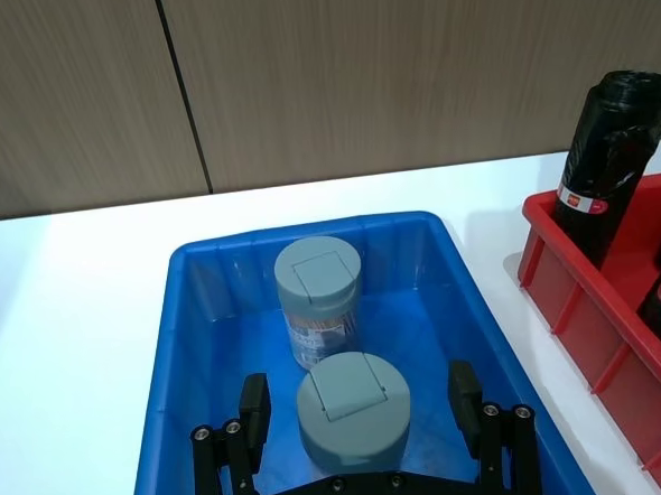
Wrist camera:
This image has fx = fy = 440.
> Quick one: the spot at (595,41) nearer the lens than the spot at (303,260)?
nope
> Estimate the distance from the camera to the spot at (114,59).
Looking through the camera, the spot at (114,59) is about 358 mm away.
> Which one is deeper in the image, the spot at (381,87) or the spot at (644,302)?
Of the spot at (644,302) and the spot at (381,87), the one farther from the camera is the spot at (381,87).
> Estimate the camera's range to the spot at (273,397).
The camera sees the spot at (273,397) at a depth of 274 mm.
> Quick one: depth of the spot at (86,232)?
The scene depth at the spot at (86,232) is 412 mm.
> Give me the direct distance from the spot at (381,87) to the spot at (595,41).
From the spot at (381,87) to the spot at (595,41) it is 215 mm.
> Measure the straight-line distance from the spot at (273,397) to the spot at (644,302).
Taking depth into account, the spot at (273,397) and the spot at (644,302) are 214 mm apart.
